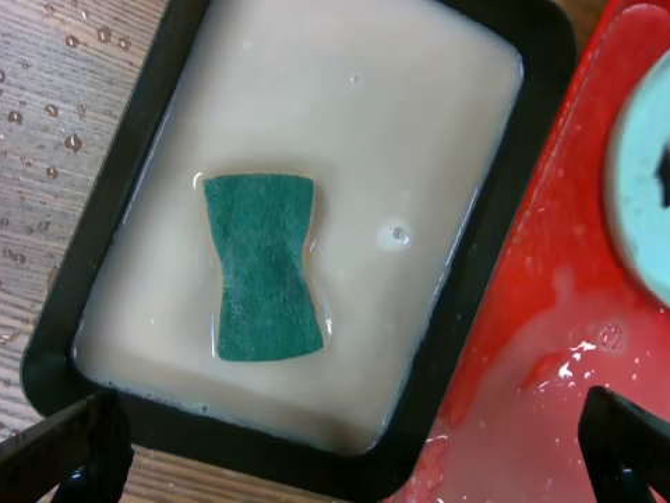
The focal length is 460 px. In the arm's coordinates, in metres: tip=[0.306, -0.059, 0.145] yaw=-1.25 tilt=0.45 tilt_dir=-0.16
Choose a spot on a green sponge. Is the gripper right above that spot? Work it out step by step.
Green sponge: pixel (265, 266)
Where the gripper would land: (292, 302)
Error right in the image ~ -0.014 m
Error up in the image ~ 0.019 m
Image right, in the arm's axes = (cos(yaw), sin(yaw)) = (cos(-1.25), sin(-1.25)) = (0.315, -0.949)
Image up, in the arm's axes = (-sin(yaw), cos(yaw)) = (0.949, 0.315)
Move = error right * image right + error up * image up = -0.014 * (0.315, -0.949) + 0.019 * (0.949, 0.315) = (0.014, 0.019) m
New position = tip + move = (0.306, -0.059) + (0.014, 0.019) = (0.320, -0.040) m
Distance to move = sqrt(0.014**2 + 0.019**2) = 0.024 m
Lined up (within 0.02 m)? 0.024 >= 0.02, so no
